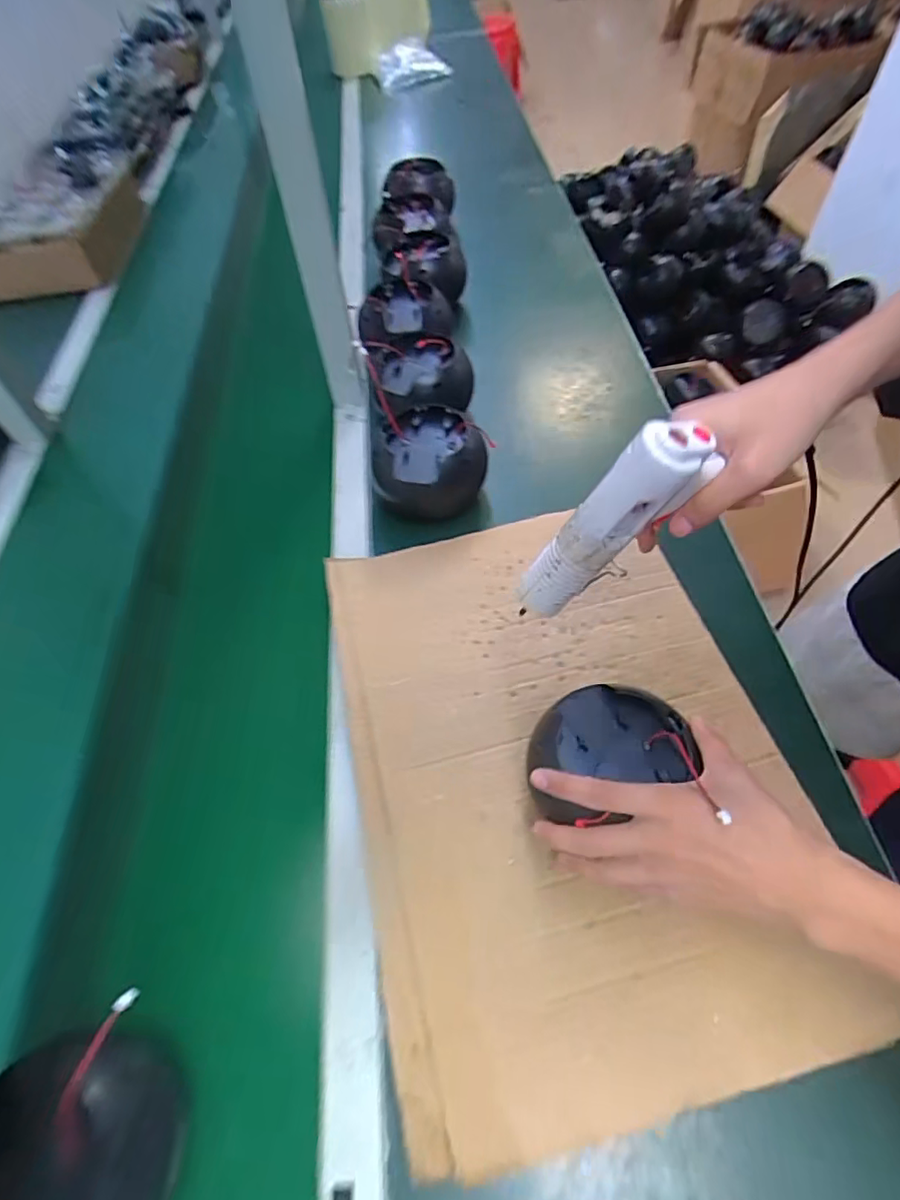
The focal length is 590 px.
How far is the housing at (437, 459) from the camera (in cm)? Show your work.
Edge pixels: (371, 460), (488, 460)
True size ≈ 13.5 cm
Size in pixels = 488 - 371 = 117 px
Depth = focal length × true size / size in pixels = 590 × 13.5 / 117 = 68.1 cm
